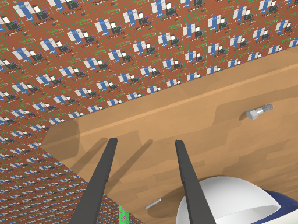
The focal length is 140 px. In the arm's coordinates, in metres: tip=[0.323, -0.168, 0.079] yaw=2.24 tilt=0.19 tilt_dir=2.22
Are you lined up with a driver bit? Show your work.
Driver bit: at (153, 203)
Where the gripper would land: (142, 121)
Offset right in the image ≈ 0.022 m
Offset up in the image ≈ -0.209 m
Image right, in the arm's axes = (cos(yaw), sin(yaw)) = (cos(2.24), sin(2.24)) = (-0.620, 0.784)
Image up, in the arm's axes = (-sin(yaw), cos(yaw)) = (-0.784, -0.620)
Move = offset right × image right + offset up × image up = 0.022 × (-0.620, 0.784) + (-0.209) × (-0.784, -0.620) = (0.150, 0.147) m
Goal = tip + move = (0.323, -0.168) + (0.150, 0.147) = (0.473, -0.021) m
Distance to move = √(0.150² + 0.147²) = 0.210 m
Lined up (within 0.02 m)? 0.210 ≥ 0.02, so no
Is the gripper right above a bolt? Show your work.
Bolt: at (258, 110)
Where the gripper would land: (142, 121)
Offset right in the image ≈ 0.116 m
Offset up in the image ≈ 0.005 m
Image right, in the arm's axes = (cos(yaw), sin(yaw)) = (cos(2.24), sin(2.24)) = (-0.620, 0.784)
Image up, in the arm's axes = (-sin(yaw), cos(yaw)) = (-0.784, -0.620)
Move = offset right × image right + offset up × image up = 0.116 × (-0.620, 0.784) + 0.005 × (-0.784, -0.620) = (-0.076, 0.088) m
Goal = tip + move = (0.323, -0.168) + (-0.076, 0.088) = (0.247, -0.080) m
Distance to move = √((-0.076)² + 0.088²) = 0.116 m
Lined up (within 0.02 m)? 0.116 ≥ 0.02, so no
